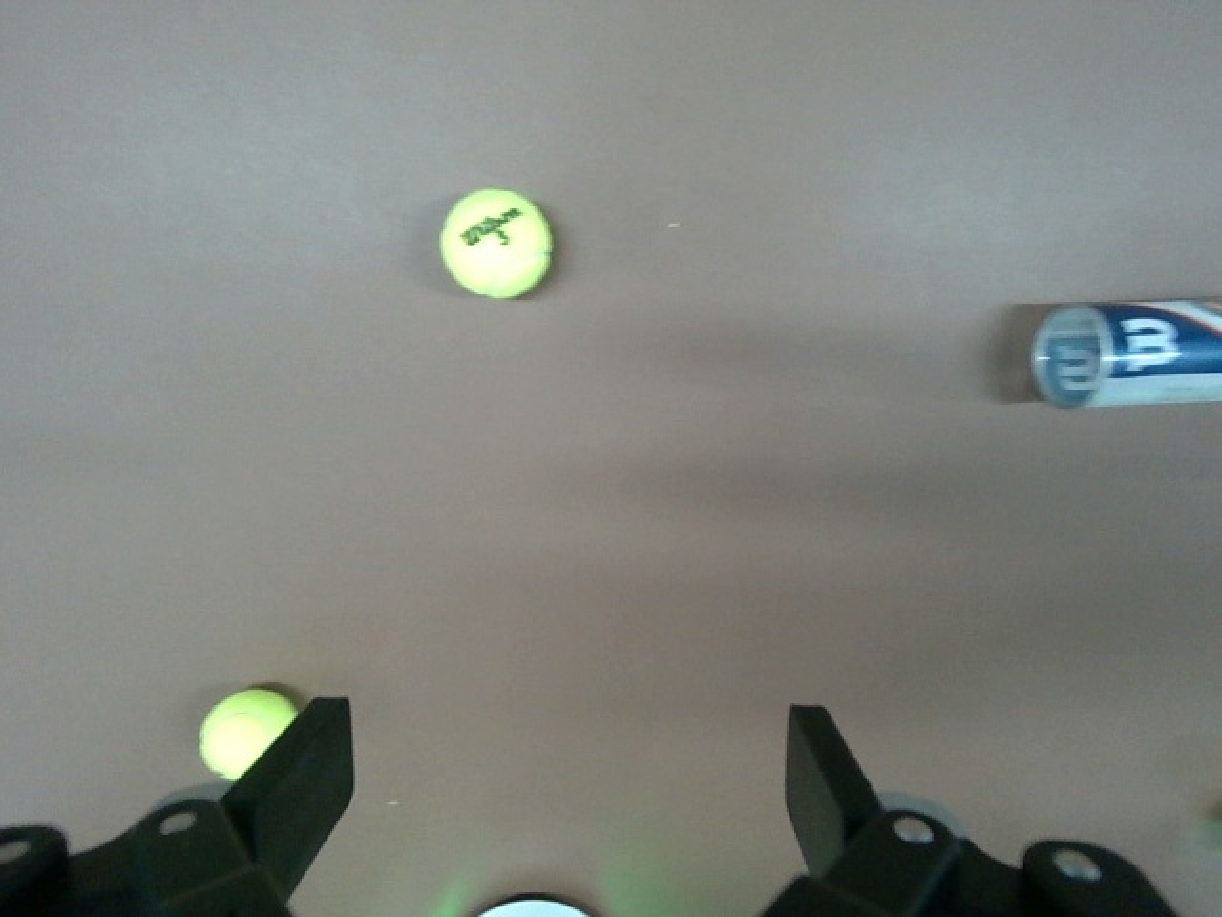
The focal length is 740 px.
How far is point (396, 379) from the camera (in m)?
0.54
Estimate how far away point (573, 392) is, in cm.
54.8
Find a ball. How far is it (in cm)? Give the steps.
Pixel: (493, 234)
Opposite edges: (442, 243), (550, 243)
Size in the image = 550 - 442 = 108 px
Physical size ~ 6.9 cm
Depth = focal length * physical size / size in the image = 740 * 6.9 / 108 = 47.3 cm
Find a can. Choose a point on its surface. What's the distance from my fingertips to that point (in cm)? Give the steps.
Where the fingertips would meet: pixel (570, 746), depth ~ 16.4 cm
Can: pixel (1152, 352), depth ~ 50.1 cm
Ahead = object depth - fingertip depth = 50.1 - 16.4 = 33.7 cm
Right of the fingertips ~ 37.6 cm
Down from the fingertips ~ -14.0 cm
Distance = sqrt(ahead**2 + right**2 + down**2) = sqrt(33.7**2 + 37.6**2 + (-14.0)**2) = 52.4 cm
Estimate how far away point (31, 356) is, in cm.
51.2
